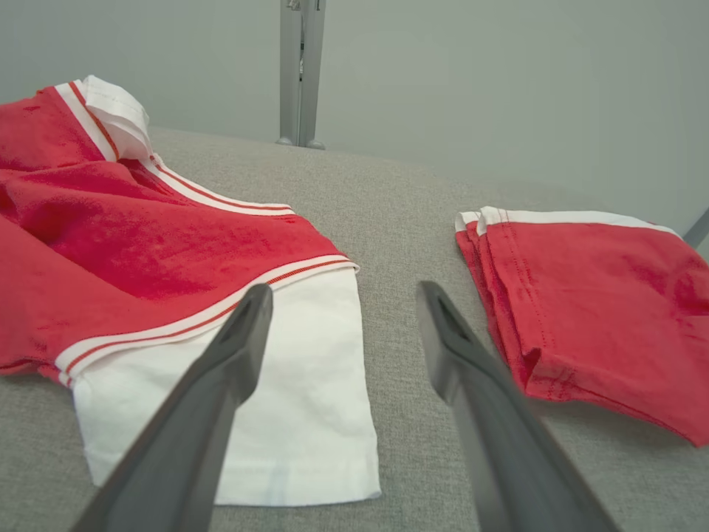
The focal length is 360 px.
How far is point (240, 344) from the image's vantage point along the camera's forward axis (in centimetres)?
8.3

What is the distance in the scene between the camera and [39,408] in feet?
0.517

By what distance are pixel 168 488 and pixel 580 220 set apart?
0.293 m

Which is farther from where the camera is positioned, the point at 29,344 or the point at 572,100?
the point at 572,100

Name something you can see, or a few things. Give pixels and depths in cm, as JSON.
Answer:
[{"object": "white sleeve", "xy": [271, 400], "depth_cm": 16.4}]

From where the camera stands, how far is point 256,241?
21.6 cm

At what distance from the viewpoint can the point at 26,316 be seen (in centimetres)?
15.5

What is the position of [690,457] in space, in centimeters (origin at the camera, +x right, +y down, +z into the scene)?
(18.0, 10.3, 19.6)

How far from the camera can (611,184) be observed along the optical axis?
718 millimetres

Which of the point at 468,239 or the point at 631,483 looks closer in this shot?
the point at 631,483

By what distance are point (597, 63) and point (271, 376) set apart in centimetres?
70.1

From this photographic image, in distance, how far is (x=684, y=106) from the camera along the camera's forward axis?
2.033 feet

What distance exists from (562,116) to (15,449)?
0.784 m

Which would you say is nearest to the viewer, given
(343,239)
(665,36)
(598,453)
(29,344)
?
(29,344)

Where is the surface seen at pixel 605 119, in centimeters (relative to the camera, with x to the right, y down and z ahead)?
(43.1, -25.2, 64.1)

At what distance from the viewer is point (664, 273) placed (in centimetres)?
24.6

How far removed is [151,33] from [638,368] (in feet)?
2.425

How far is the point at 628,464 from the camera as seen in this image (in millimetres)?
188
